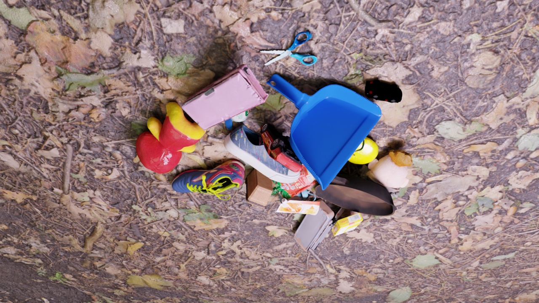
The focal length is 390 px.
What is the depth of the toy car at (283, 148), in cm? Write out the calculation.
Endpoints: (268, 123), (293, 171)
True size ≈ 13.4 cm
Size in pixels = sqrt((293 - 268)^2 + (171 - 123)^2) = 54 px
Distance = focal length * true size / size in pixels = 390 * 13.4 / 54 = 96.8 cm
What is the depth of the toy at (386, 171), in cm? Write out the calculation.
Endpoints: (367, 166), (411, 166)
True size ≈ 12.1 cm
Size in pixels = 411 - 367 = 44 px
Distance = focal length * true size / size in pixels = 390 * 12.1 / 44 = 107.2 cm
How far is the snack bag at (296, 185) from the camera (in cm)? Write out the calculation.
Endpoints: (271, 194), (312, 175)
True size ≈ 13.1 cm
Size in pixels = sqrt((312 - 271)^2 + (194 - 175)^2) = 45 px
Distance = focal length * true size / size in pixels = 390 * 13.1 / 45 = 113.5 cm
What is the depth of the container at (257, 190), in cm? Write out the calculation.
Endpoints: (257, 170), (257, 205)
True size ≈ 10.3 cm
Size in pixels = 205 - 170 = 35 px
Distance = focal length * true size / size in pixels = 390 * 10.3 / 35 = 114.8 cm
